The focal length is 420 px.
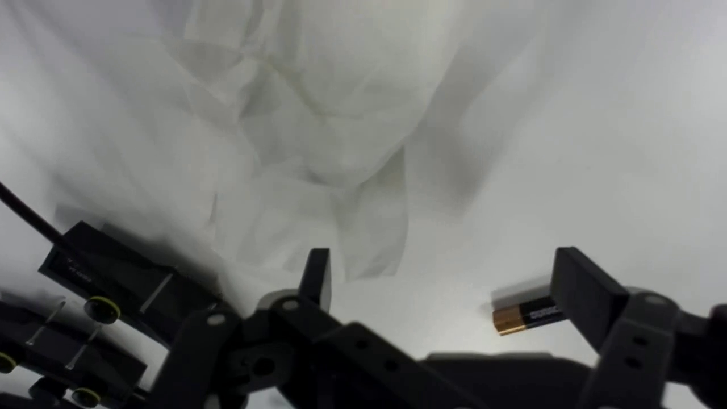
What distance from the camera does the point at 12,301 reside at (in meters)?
0.334

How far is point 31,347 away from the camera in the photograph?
30.5 centimetres

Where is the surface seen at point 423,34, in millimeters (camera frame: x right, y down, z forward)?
(24, -72, 173)

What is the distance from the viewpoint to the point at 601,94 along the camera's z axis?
0.572 feet

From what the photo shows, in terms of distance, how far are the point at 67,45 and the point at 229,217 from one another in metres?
0.116

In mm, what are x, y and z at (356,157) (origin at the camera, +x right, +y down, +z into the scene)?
(-4, -23, 191)

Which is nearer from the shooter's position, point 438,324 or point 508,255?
point 508,255

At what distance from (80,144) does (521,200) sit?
24.6 centimetres

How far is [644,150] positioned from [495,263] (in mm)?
90

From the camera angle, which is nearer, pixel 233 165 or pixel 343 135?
pixel 343 135

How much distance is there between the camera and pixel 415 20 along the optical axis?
17.1cm

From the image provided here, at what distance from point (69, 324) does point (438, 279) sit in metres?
0.290

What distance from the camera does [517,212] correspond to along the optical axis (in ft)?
0.695

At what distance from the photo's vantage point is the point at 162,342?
0.247 m

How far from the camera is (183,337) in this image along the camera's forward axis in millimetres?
101

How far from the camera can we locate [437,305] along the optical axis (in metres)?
0.257

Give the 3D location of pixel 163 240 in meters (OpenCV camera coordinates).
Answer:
(-0.132, 0.022, 0.271)

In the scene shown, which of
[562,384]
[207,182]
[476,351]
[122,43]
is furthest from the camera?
[476,351]

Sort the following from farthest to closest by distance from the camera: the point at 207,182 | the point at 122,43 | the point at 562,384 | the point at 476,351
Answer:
the point at 476,351 > the point at 207,182 > the point at 122,43 > the point at 562,384

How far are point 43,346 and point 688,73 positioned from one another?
0.416 meters

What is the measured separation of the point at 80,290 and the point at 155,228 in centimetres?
6.0

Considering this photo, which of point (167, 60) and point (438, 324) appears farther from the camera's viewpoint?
point (438, 324)

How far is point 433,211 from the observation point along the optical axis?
0.221 m
